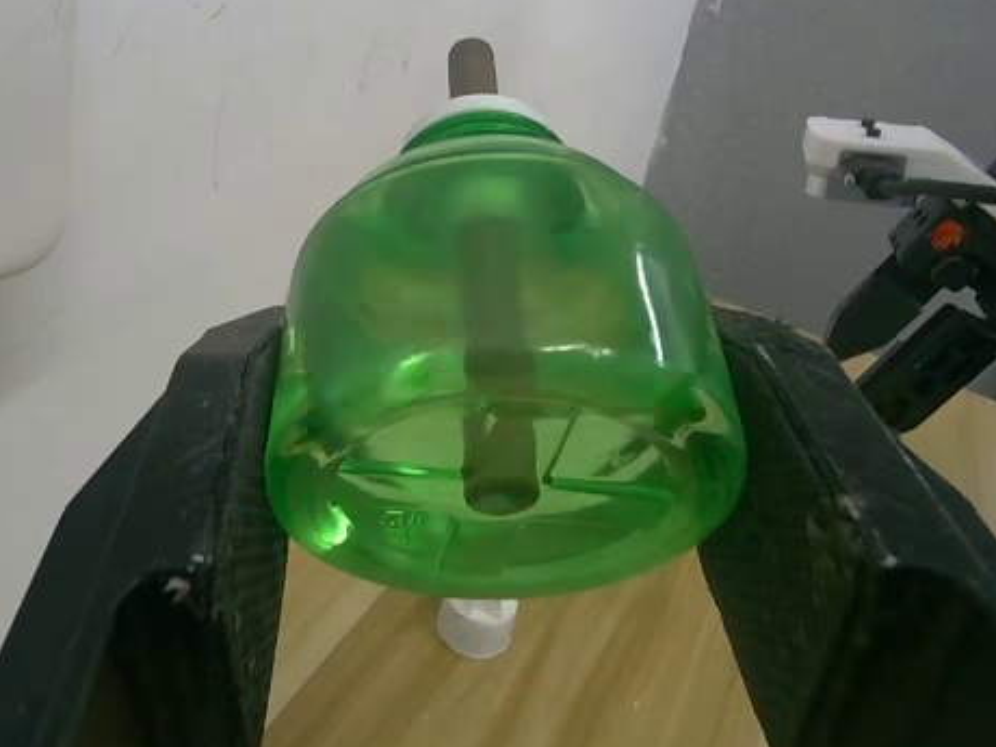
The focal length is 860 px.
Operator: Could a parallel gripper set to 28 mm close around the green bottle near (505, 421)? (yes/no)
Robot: No.
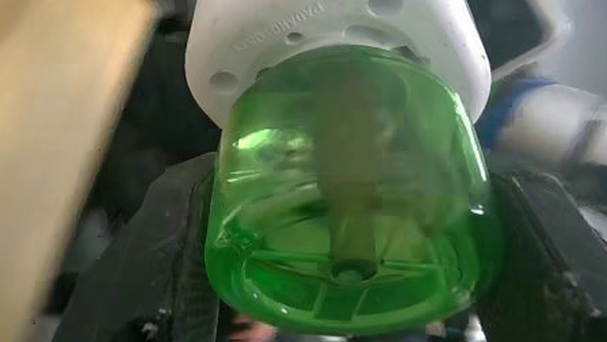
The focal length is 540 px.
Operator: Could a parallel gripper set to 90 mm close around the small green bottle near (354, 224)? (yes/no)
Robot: Yes.
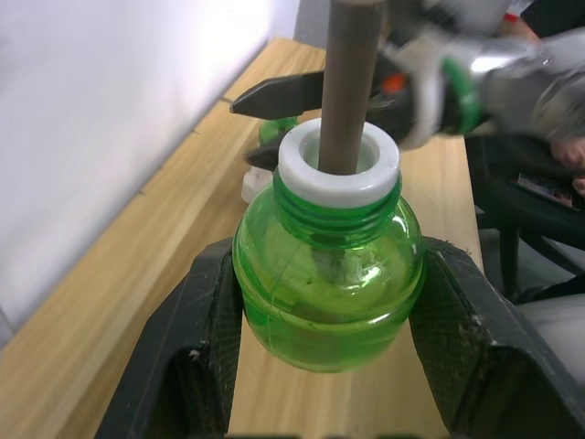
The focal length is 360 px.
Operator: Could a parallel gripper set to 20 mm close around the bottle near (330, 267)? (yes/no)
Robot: No.
